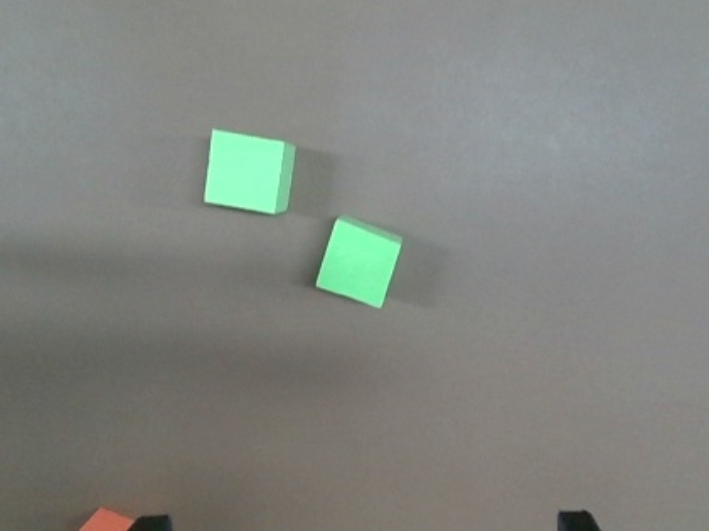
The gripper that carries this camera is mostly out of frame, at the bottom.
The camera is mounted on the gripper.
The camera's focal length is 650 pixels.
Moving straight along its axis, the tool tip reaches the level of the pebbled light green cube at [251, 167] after 394 mm.
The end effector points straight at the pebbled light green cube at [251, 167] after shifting 119 mm left and 112 mm up.
